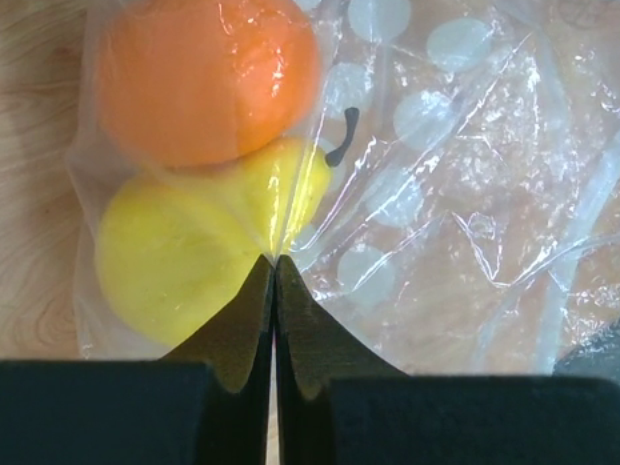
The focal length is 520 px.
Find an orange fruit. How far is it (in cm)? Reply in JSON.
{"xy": [208, 67], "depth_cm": 15.7}
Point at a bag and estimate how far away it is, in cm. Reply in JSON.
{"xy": [407, 83], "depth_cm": 28.2}
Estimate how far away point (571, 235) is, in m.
0.358
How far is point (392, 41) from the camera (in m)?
0.275
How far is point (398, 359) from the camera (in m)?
0.296
